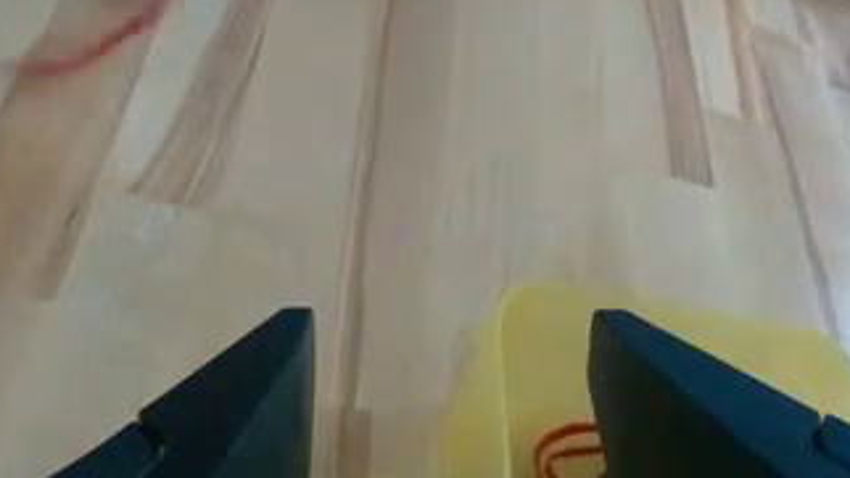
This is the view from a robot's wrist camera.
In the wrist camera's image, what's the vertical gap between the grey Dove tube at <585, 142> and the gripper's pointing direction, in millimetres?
Grey Dove tube not found.
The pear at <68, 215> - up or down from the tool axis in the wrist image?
Not in view.
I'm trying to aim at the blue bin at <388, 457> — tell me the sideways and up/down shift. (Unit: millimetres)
No blue bin in view.
